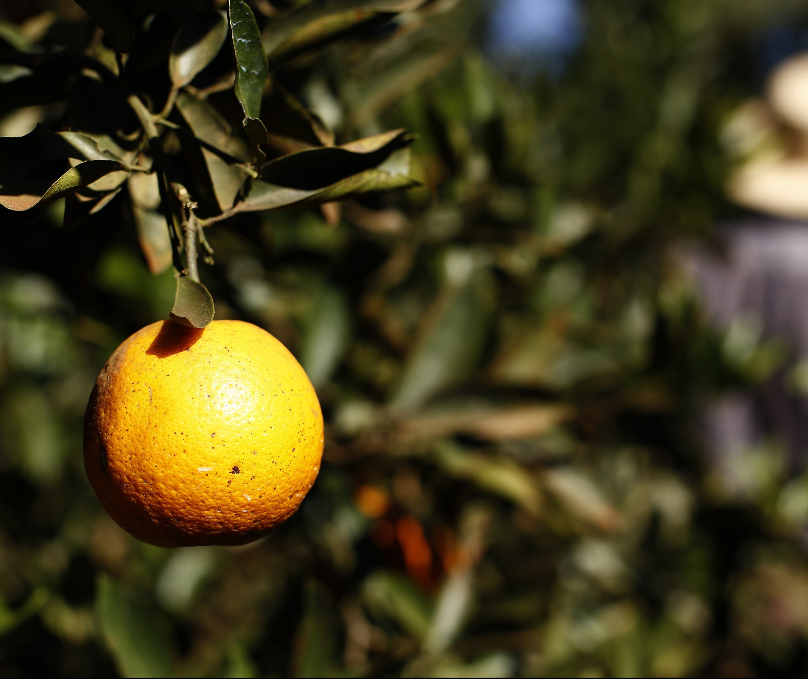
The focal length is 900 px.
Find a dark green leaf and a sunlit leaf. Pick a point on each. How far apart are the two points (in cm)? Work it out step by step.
Dark green leaf: at (333, 161), depth ≈ 28.4 cm
Sunlit leaf: at (196, 45), depth ≈ 30.1 cm
Gap across the image ≈ 6.3 cm
Depth gap = 30.1 − 28.4 = 1.7 cm
Total distance = √(gap across the image² + depth gap²) = √(6.3² + 1.7²) = 6.5 cm
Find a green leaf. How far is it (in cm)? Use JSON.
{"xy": [447, 340], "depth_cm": 46.2}
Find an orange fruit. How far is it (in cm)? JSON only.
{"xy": [202, 434], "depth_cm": 26.1}
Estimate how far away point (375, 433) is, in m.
0.46
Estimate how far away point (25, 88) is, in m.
0.31
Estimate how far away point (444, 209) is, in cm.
53.7
